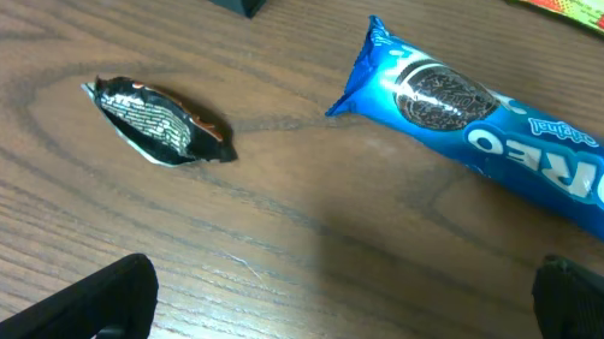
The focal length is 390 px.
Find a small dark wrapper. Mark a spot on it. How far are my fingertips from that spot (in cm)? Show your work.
Where the fingertips would meet: at (342, 286), depth ≈ 9.5 cm
Small dark wrapper: at (166, 132), depth ≈ 18.9 cm
Ahead = object depth - fingertip depth = 18.9 - 9.5 = 9.4 cm
Right of the fingertips ≈ -8.6 cm
Down from the fingertips ≈ -4.0 cm
Straight-line distance = √(ahead² + right² + down²) = √(9.4² + (-8.6)² + (-4.0)²) = 13.4 cm
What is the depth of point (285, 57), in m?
0.24
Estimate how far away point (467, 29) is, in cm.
24.4
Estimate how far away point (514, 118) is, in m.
0.17
